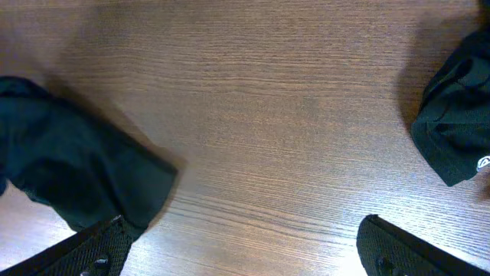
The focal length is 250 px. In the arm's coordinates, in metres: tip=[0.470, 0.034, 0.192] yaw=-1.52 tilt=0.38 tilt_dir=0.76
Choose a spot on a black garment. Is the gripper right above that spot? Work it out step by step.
Black garment: at (452, 125)
Where the gripper would land: (286, 144)
Error right in the picture ≈ 0.151 m
Error up in the picture ≈ 0.028 m
Picture right, in the arm's axes = (cos(yaw), sin(yaw)) = (cos(-1.52), sin(-1.52)) = (0.051, -0.999)
Picture up, in the arm's axes = (-sin(yaw), cos(yaw)) = (0.999, 0.051)
Move = error right × picture right + error up × picture up = 0.151 × (0.051, -0.999) + 0.028 × (0.999, 0.051) = (0.036, -0.149) m
New position = tip + move = (0.470, 0.034) + (0.036, -0.149) = (0.506, -0.115) m
Distance to move = √(0.036² + (-0.149)²) = 0.153 m
Lined up (within 0.02 m)? 0.153 ≥ 0.02, so no
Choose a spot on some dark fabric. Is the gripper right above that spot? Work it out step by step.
Dark fabric: at (84, 171)
Where the gripper would land: (286, 144)
Error right in the picture ≈ -0.261 m
Error up in the picture ≈ -0.046 m
Picture right, in the arm's axes = (cos(yaw), sin(yaw)) = (cos(-1.52), sin(-1.52)) = (0.051, -0.999)
Picture up, in the arm's axes = (-sin(yaw), cos(yaw)) = (0.999, 0.051)
Move = error right × picture right + error up × picture up = -0.261 × (0.051, -0.999) + (-0.046) × (0.999, 0.051) = (-0.059, 0.258) m
New position = tip + move = (0.470, 0.034) + (-0.059, 0.258) = (0.411, 0.292) m
Distance to move = √((-0.059)² + 0.258²) = 0.265 m
Lined up (within 0.02 m)? 0.265 ≥ 0.02, so no
